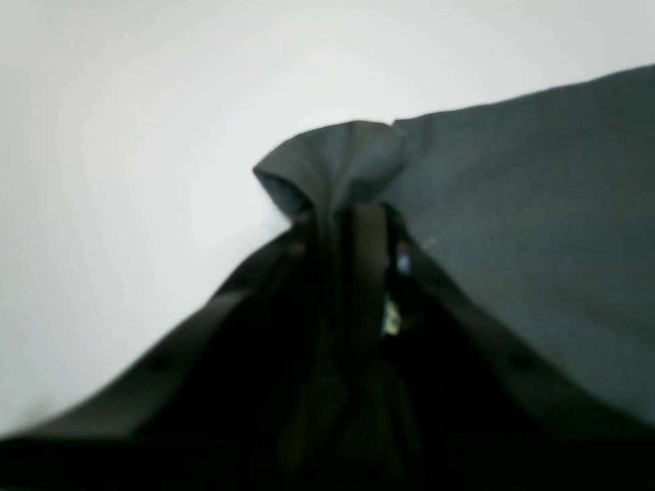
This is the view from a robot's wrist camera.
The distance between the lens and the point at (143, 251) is 189 millimetres.
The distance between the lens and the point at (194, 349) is 68 millimetres.
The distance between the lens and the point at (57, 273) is 191 millimetres.
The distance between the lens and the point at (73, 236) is 193 millimetres.
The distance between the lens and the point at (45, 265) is 192 millimetres.
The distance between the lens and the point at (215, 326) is 74 millimetres.
